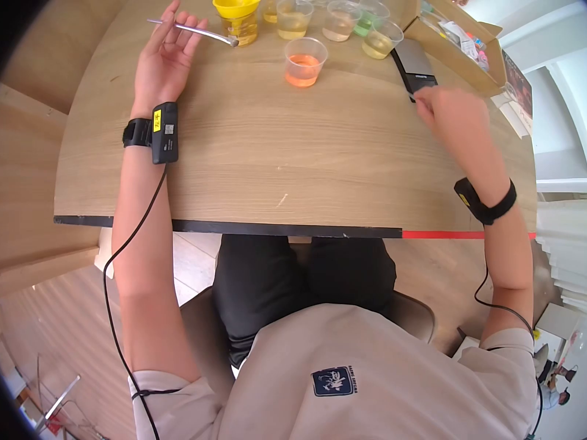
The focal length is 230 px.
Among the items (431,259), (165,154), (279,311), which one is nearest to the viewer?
(165,154)

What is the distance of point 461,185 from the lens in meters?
0.269

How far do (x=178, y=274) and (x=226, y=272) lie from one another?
758 millimetres

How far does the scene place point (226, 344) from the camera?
0.475 metres

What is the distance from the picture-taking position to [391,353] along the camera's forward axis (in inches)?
10.30

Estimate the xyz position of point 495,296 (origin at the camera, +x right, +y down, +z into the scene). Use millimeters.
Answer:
(344, 134, 258)

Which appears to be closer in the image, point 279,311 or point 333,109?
point 333,109

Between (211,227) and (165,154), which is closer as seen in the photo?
(165,154)

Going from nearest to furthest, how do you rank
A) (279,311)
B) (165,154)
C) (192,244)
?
(165,154) → (279,311) → (192,244)

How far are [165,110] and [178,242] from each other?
971 millimetres

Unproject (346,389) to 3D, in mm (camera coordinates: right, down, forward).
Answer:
(57, 200, 206)

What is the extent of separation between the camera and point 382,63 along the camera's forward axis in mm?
295

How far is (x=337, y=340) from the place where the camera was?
1.028ft

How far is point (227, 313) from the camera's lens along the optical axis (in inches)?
18.41

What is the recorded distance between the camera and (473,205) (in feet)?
0.809

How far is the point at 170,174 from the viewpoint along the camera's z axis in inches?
10.97

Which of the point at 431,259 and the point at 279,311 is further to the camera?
the point at 431,259

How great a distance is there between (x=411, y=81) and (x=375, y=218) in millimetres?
243

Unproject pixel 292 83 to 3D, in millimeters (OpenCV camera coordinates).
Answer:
(-5, -190, 275)

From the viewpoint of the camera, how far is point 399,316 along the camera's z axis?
485mm

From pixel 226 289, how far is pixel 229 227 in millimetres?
233

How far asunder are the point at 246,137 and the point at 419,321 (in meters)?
0.536

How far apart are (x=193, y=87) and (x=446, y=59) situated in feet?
1.532
